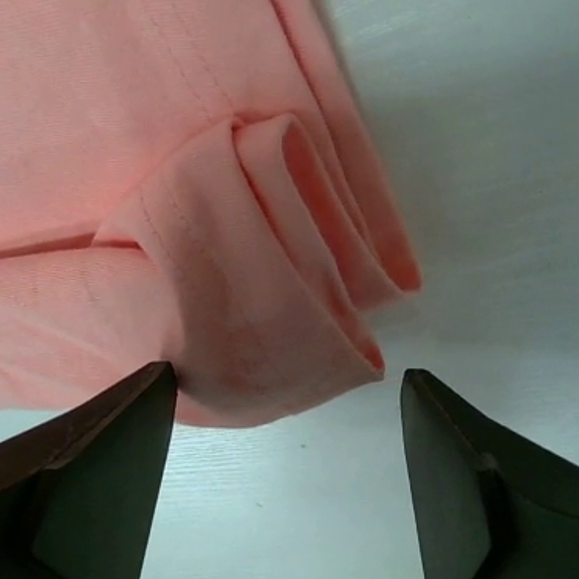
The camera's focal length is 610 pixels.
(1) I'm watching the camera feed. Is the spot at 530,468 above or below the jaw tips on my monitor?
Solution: In the photo, the spot at 530,468 is below the jaw tips.
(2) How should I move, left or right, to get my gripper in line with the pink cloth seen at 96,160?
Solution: Confirmed: left.
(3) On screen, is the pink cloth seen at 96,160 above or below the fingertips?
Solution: In the picture, the pink cloth seen at 96,160 is above the fingertips.
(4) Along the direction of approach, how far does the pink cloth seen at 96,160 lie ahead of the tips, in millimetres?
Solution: 36 millimetres along the approach axis.
